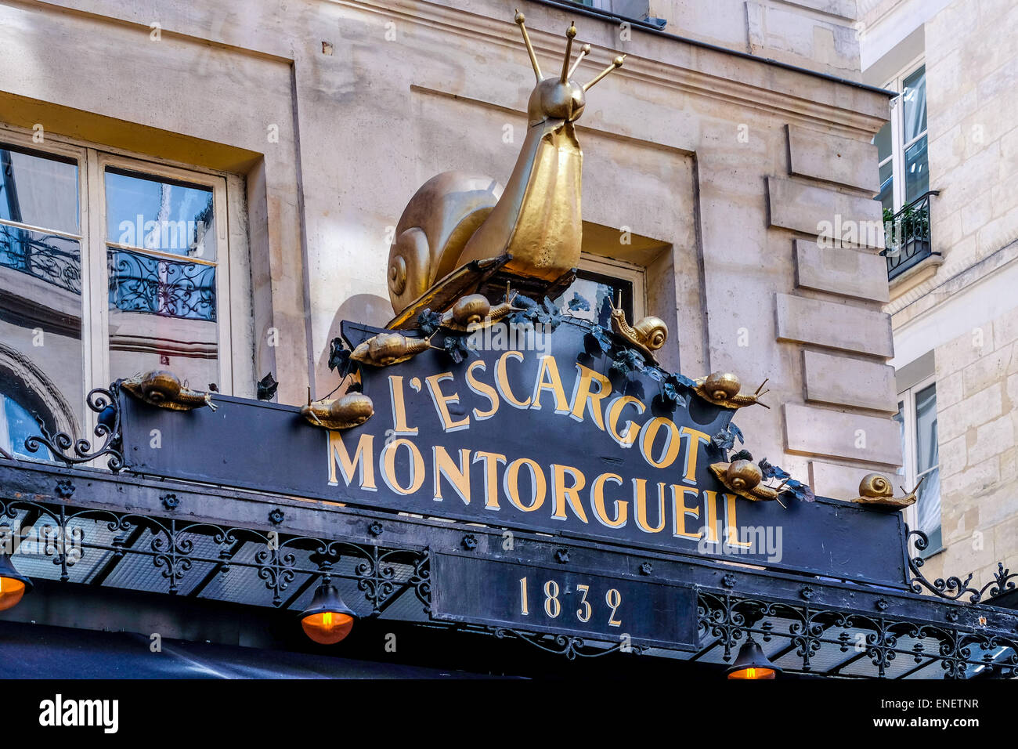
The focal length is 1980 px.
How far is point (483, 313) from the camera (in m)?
10.023
